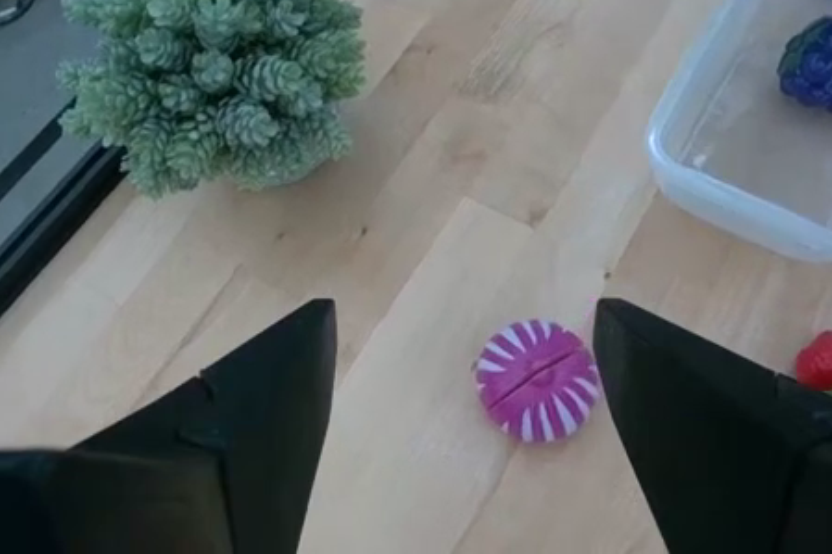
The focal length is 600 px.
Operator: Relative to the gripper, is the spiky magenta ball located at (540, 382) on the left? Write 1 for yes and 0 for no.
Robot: 0
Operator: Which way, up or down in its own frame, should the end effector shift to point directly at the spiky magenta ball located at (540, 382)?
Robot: Go down.
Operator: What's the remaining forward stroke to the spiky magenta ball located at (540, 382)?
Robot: About 12.6cm along the axis.
